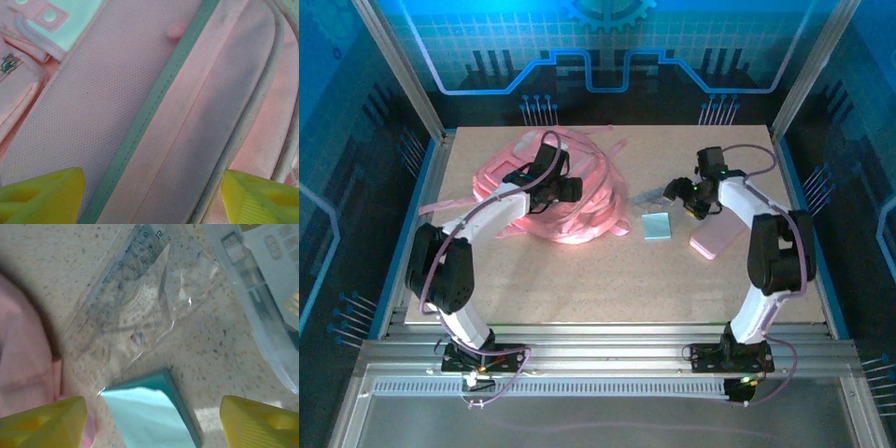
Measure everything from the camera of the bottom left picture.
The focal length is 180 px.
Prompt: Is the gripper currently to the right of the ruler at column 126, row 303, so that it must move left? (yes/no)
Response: Yes

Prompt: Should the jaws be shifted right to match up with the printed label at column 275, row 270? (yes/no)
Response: Yes

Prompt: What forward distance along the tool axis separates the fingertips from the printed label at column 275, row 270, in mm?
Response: About 47 mm

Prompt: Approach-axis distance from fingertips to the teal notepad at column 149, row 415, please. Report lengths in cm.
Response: About 4.8 cm

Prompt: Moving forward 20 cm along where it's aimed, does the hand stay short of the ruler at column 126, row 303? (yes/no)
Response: No

